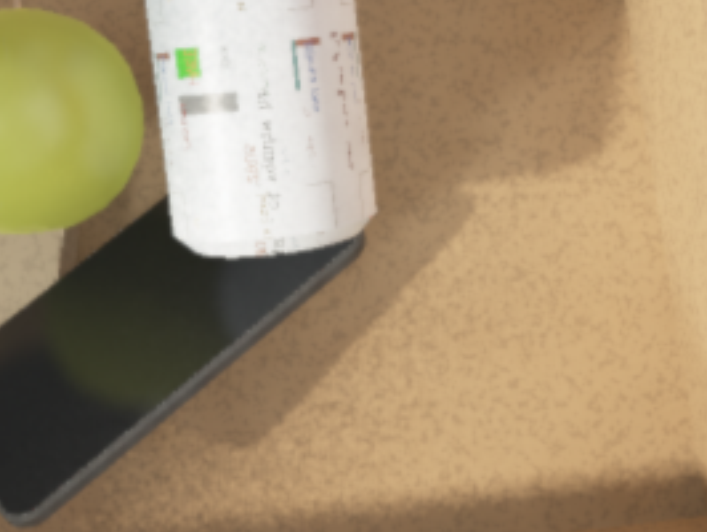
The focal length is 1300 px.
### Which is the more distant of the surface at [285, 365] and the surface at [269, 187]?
the surface at [285, 365]

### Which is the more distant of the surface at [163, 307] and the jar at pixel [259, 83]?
the surface at [163, 307]

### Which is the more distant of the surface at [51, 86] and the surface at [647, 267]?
the surface at [647, 267]

